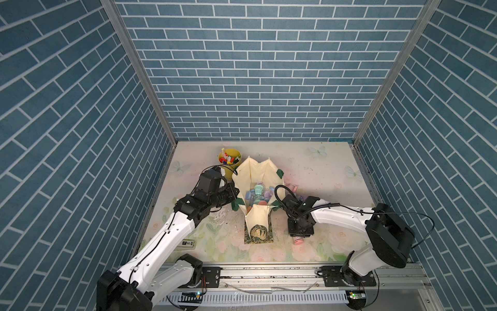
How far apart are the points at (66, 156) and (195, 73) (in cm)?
60.5
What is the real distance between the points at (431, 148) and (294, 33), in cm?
70.5
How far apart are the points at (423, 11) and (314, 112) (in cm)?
56.5
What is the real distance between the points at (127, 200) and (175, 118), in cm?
52.4
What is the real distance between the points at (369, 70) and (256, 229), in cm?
92.0
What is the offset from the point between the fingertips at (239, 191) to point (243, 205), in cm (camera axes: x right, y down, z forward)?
2.0, 4.6, -4.7
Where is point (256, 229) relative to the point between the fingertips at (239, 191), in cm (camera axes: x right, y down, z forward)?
7.1, 17.0, 3.9
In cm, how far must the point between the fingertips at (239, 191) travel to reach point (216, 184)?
20.0
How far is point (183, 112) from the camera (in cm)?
110.1
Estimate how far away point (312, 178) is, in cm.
107.4
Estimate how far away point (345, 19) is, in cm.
75.6
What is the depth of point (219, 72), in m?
0.924
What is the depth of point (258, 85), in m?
0.968
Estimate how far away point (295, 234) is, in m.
0.761
